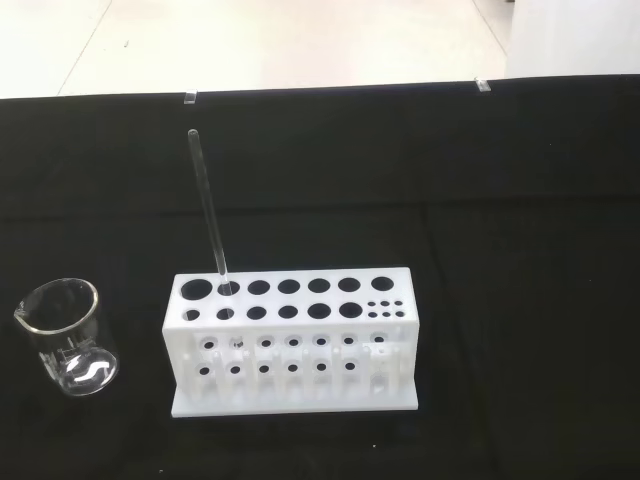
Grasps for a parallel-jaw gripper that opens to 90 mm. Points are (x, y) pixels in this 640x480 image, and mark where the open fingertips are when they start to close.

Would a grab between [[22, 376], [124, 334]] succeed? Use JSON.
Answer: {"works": false, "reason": "slips"}

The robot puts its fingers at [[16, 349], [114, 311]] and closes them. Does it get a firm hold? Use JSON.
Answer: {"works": true}

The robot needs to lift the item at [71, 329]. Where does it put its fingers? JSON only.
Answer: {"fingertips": [[14, 348], [114, 307]]}

